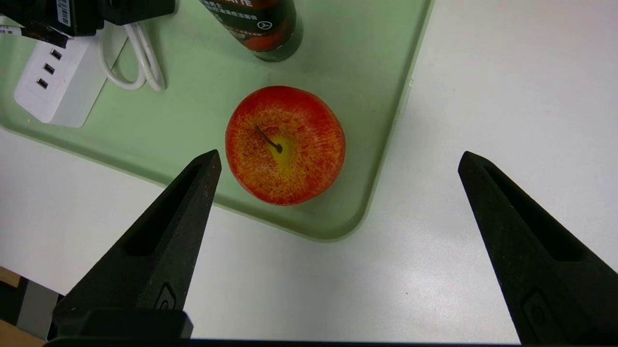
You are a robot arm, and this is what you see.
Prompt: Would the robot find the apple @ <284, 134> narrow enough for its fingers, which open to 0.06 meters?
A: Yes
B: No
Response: B

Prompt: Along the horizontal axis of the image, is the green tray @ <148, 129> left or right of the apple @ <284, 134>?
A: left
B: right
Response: A

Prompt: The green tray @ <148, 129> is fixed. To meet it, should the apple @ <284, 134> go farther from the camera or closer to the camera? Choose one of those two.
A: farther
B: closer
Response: A

